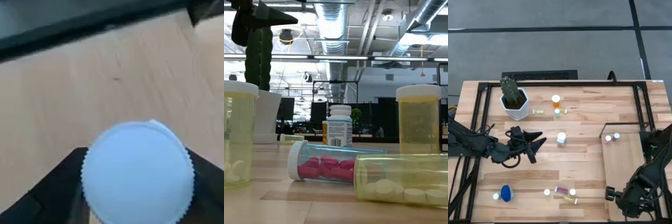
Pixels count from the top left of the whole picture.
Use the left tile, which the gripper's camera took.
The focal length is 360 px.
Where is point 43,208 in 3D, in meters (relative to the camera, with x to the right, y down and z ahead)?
(-0.013, 0.018, 0.069)

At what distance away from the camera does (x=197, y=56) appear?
153mm

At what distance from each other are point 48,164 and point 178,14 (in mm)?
83

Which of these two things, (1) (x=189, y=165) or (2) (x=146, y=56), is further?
(2) (x=146, y=56)

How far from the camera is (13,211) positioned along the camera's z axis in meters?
0.067

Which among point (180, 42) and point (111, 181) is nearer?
point (111, 181)

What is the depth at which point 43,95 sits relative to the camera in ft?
0.487

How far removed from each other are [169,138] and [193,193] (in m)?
0.014

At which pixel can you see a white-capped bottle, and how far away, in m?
(137, 176), 0.081 m

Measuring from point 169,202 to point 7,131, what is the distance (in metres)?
0.087

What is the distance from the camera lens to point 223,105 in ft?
0.650

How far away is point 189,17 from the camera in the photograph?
0.155m

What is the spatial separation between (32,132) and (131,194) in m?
0.077

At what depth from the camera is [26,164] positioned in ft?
0.480

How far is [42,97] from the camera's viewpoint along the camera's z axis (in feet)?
0.487

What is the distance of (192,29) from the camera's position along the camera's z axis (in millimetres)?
154

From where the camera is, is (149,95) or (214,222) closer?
(214,222)

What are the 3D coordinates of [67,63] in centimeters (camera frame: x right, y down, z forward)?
(-1.9, -2.1, 15.0)
